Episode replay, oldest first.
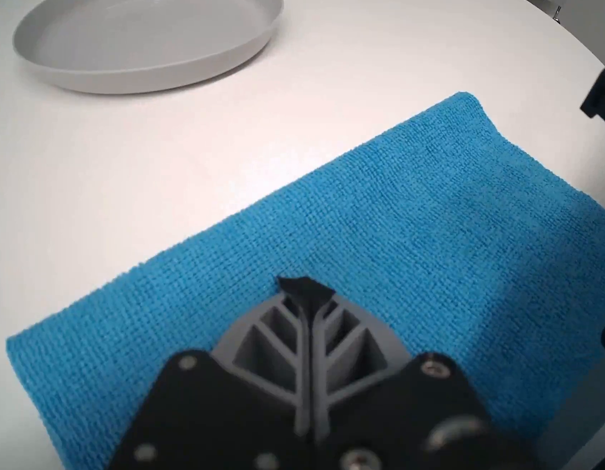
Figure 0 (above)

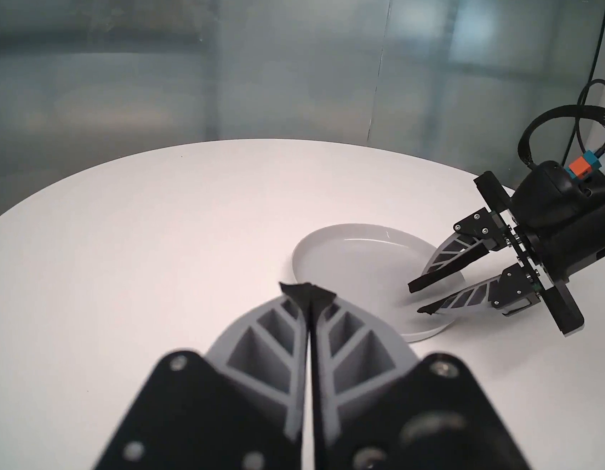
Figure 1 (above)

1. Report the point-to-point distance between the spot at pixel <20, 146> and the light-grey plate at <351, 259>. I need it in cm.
76.2
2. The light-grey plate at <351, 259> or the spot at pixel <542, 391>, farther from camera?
light-grey plate at <351, 259>
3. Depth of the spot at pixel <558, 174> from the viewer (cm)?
19.4
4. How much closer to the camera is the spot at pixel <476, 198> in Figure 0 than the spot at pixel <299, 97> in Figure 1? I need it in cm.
74.6
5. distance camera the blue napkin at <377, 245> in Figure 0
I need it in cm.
13.1
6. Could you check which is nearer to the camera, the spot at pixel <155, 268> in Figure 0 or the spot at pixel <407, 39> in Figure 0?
spot at pixel <155, 268> in Figure 0
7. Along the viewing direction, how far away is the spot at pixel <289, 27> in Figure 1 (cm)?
78.9
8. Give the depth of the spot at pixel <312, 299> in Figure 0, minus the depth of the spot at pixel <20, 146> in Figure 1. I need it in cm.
-57.4
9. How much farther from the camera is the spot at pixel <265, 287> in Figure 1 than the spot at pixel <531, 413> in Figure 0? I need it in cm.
25.6
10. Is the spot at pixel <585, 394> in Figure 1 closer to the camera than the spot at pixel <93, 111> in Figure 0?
no
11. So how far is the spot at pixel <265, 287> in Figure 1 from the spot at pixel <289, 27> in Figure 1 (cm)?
70.6
